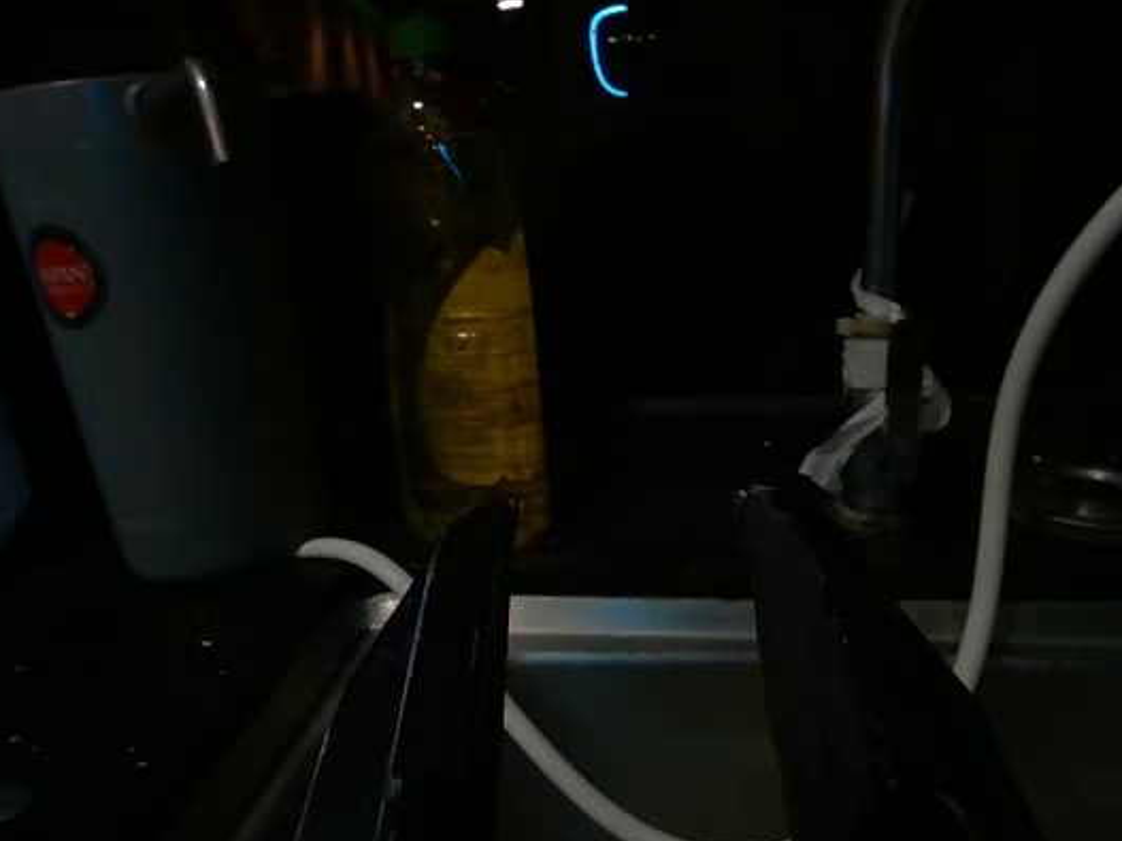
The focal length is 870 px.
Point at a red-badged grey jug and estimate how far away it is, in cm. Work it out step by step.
Pixel: (156, 267)
Edge pixels: (94, 79), (255, 560)
Size in the image = √((255 − 94)² + (560 − 79)²) = 507 px
Physical size ≈ 23.9 cm
Distance = focal length × physical size / size in the image = 870 × 23.9 / 507 = 41.0 cm
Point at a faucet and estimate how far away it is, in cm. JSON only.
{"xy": [873, 480], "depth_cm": 41.5}
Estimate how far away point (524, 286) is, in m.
0.431
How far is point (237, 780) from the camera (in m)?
0.334
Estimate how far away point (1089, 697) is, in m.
0.379
